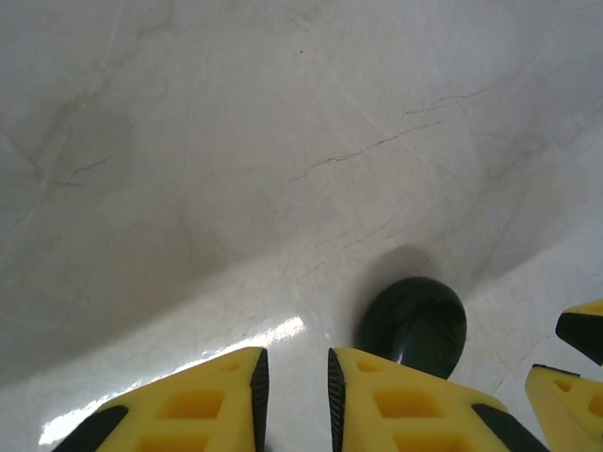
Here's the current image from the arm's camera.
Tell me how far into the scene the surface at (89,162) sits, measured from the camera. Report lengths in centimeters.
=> 9.0 cm.
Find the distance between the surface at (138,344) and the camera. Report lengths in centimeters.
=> 10.4 cm.
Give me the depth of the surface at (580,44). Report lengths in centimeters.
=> 19.2 cm.
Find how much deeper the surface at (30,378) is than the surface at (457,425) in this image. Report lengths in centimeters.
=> 3.5 cm.
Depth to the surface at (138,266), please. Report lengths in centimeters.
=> 10.0 cm.
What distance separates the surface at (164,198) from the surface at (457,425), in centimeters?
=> 8.4 cm.
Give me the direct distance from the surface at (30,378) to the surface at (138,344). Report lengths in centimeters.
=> 2.6 cm.
